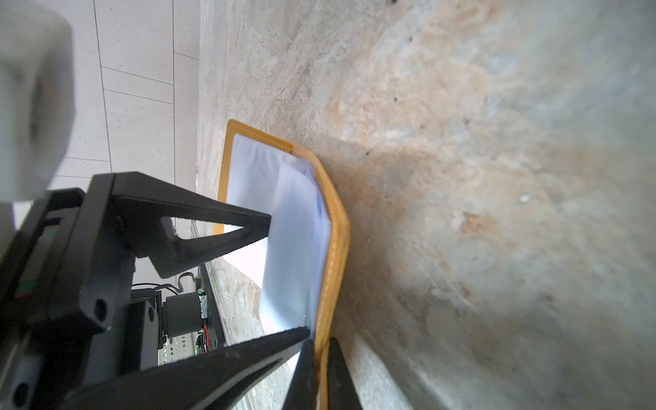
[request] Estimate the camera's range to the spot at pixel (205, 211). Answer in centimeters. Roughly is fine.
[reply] 13cm
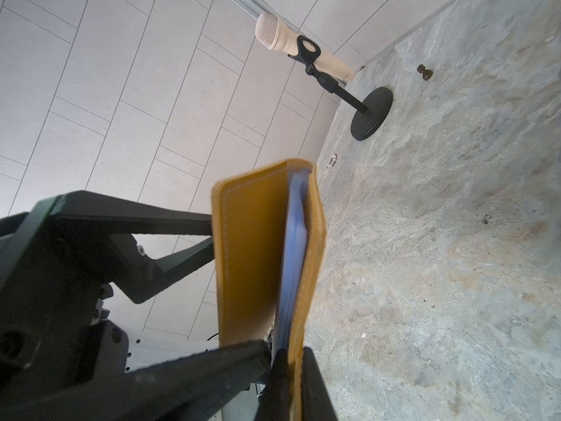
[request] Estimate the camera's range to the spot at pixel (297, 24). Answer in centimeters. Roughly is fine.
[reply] 68cm
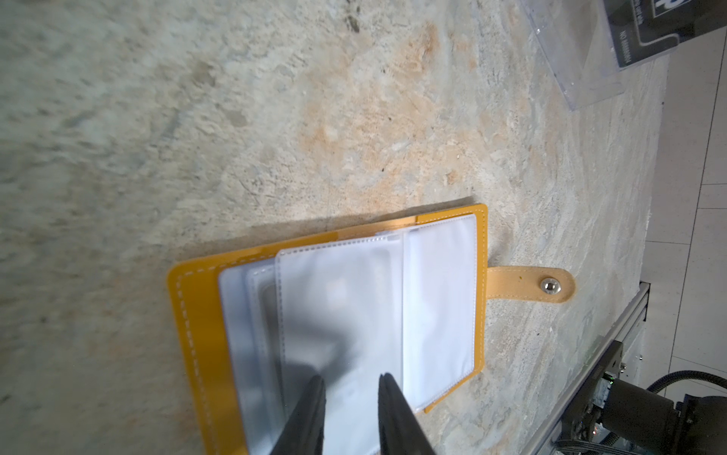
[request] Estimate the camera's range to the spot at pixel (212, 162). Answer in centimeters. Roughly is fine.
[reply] 8cm
